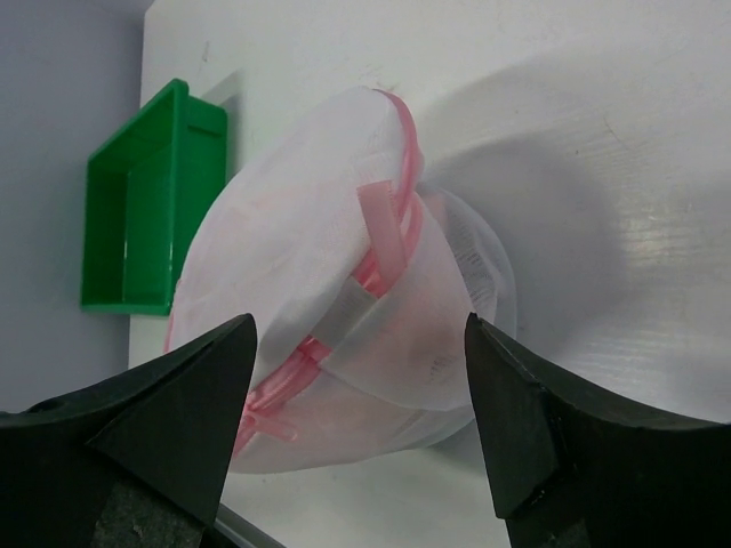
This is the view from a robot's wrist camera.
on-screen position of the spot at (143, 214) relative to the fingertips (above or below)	above
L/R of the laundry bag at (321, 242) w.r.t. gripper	left
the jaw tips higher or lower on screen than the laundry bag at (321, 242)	lower
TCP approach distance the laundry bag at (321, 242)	1 in
